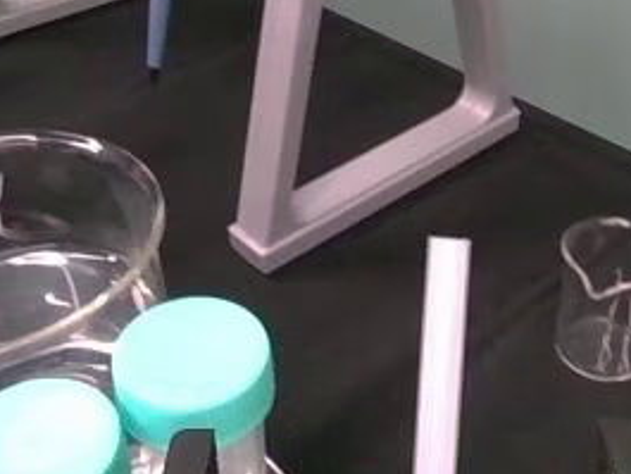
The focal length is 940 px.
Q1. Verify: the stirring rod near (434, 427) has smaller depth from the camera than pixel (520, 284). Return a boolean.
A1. true

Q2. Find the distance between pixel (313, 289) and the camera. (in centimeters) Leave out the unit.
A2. 39.8

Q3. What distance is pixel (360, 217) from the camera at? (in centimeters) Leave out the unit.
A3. 42.7

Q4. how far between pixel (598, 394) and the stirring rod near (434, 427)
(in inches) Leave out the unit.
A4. 8.3

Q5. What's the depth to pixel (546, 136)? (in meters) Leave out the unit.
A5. 0.473

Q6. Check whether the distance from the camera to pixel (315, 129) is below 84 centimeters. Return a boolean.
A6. true

